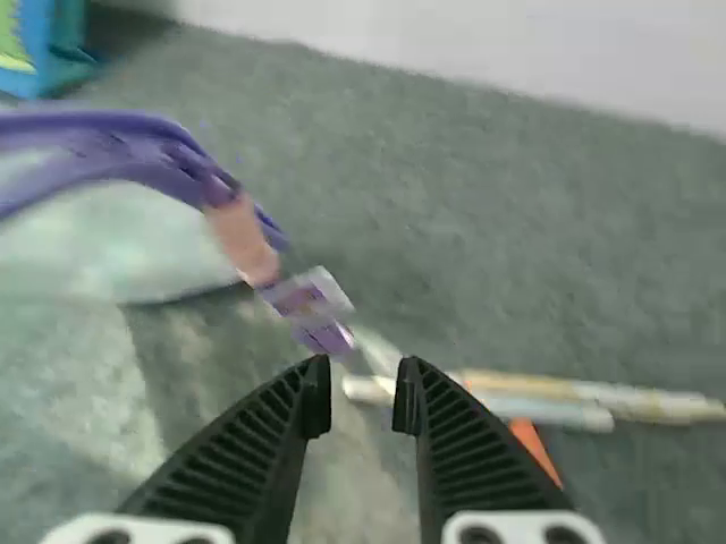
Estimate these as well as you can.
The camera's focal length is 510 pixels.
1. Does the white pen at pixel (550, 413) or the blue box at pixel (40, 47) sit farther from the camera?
the blue box
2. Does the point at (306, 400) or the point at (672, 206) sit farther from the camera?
the point at (672, 206)
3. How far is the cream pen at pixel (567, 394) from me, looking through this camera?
around 27.7 centimeters
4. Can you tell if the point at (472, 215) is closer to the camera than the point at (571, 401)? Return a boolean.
false
